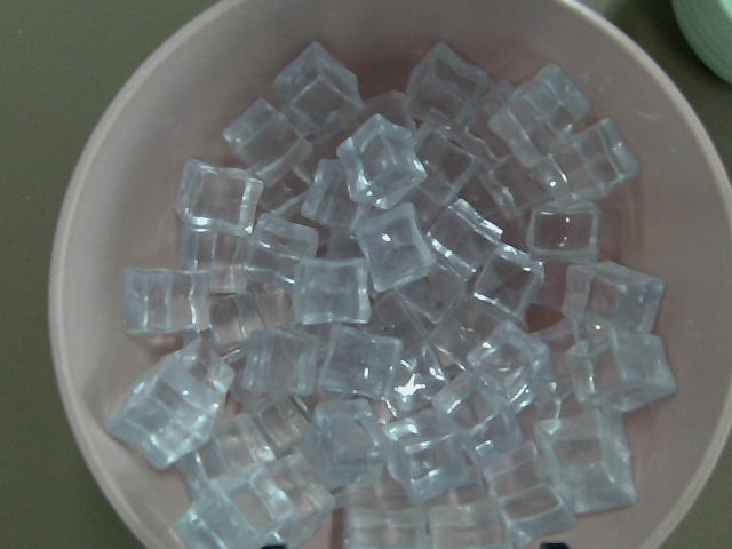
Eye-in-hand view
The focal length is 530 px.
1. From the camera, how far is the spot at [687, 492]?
14.7 centimetres.
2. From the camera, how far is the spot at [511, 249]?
20.1 centimetres.
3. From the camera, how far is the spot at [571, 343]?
19.2 centimetres.
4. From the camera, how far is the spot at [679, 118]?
15.5 centimetres.
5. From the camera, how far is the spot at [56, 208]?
25.4 centimetres.
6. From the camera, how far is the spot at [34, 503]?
23.9 centimetres.
